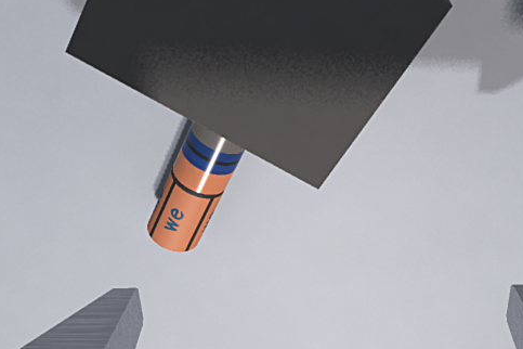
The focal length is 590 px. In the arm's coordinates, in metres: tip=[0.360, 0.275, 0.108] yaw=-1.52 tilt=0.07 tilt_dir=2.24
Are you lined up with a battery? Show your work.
Battery: at (193, 189)
Spot straight below the gripper: (334, 160)
Gap right in the picture ≈ -0.033 m
Gap up in the picture ≈ 0.000 m
Picture right, in the arm's axes = (cos(yaw), sin(yaw)) = (cos(-1.52), sin(-1.52)) = (0.051, -0.999)
Picture up, in the arm's axes = (-sin(yaw), cos(yaw)) = (0.999, 0.051)
Move = gap right × picture right + gap up × picture up = -0.033 × (0.051, -0.999) + 0.000 × (0.999, 0.051) = (-0.002, 0.033) m
Goal = tip + move = (0.360, 0.275) + (-0.002, 0.033) = (0.358, 0.308) m
Length of the move = √((-0.002)² + 0.033²) = 0.033 m
Lined up (within 0.02 m)? 0.033 ≥ 0.02, so no
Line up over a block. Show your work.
Block: at (259, 12)
Spot straight below the gripper: (334, 160)
Gap right in the picture ≈ -0.010 m
Gap up in the picture ≈ 0.051 m
Picture right, in the arm's axes = (cos(yaw), sin(yaw)) = (cos(-1.52), sin(-1.52)) = (0.051, -0.999)
Picture up, in the arm's axes = (-sin(yaw), cos(yaw)) = (0.999, 0.051)
Move = gap right × picture right + gap up × picture up = -0.010 × (0.051, -0.999) + 0.051 × (0.999, 0.051) = (0.050, 0.013) m
Goal = tip + move = (0.360, 0.275) + (0.050, 0.013) = (0.410, 0.288) m
Length of the move = √(0.050² + 0.013²) = 0.052 m
Lined up before moving (within 0.02 m)? 0.052 ≥ 0.02, so no
